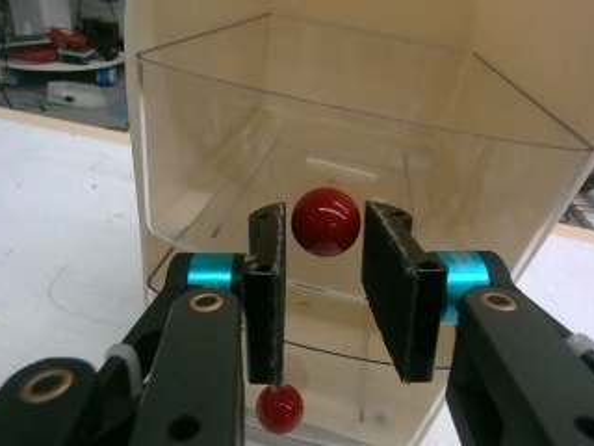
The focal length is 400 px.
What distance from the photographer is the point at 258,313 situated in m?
0.08

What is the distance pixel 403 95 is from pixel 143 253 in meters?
0.18

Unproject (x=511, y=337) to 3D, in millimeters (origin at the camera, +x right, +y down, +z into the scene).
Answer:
(32, 17, 61)

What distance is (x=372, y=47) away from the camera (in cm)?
24.0

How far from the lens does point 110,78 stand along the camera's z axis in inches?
100.97

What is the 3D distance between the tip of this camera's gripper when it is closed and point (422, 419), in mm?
102

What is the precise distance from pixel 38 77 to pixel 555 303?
2976 mm

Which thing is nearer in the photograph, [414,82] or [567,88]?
[567,88]

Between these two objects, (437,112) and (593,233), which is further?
(593,233)

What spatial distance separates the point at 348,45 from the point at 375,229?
6.95 inches

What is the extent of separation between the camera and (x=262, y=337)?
8.2cm

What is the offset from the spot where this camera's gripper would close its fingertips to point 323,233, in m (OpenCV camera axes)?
(0.003, -0.003, 0.005)

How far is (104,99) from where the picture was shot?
2357 mm

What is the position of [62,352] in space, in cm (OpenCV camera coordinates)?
(-12.4, 6.8, 20.8)

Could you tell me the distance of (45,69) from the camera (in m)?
2.35

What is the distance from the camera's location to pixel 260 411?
0.14 meters

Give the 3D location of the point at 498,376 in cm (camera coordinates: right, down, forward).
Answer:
(2.8, 2.1, 5.7)

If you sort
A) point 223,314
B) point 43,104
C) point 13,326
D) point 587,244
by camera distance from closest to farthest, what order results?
point 223,314, point 13,326, point 587,244, point 43,104

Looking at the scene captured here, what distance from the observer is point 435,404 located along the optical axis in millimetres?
158

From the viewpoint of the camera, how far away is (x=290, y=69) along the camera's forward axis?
0.25 metres

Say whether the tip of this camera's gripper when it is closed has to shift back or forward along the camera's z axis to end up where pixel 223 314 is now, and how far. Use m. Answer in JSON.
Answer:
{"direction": "back", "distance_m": 0.048}

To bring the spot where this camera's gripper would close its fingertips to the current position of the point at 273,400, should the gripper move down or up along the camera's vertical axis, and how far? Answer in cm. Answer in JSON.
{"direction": "down", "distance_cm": 5.5}

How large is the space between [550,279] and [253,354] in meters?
0.34

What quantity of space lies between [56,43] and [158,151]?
300.2 cm

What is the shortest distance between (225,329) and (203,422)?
1.7cm

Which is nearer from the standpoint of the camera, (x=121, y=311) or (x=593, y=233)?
(x=121, y=311)

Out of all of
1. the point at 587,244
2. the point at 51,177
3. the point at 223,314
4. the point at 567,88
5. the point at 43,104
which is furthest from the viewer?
the point at 43,104
